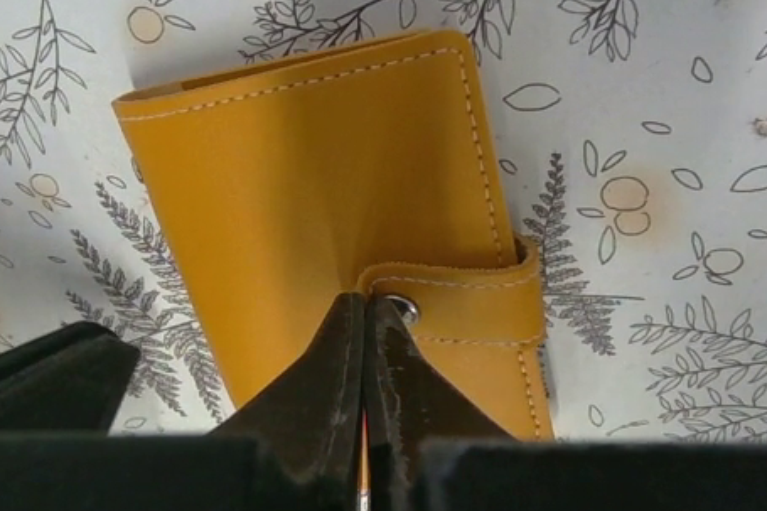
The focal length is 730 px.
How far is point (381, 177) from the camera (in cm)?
14.5
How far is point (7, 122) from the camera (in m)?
0.179
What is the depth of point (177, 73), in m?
0.160
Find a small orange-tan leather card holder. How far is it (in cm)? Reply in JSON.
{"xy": [317, 161], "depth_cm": 14.4}
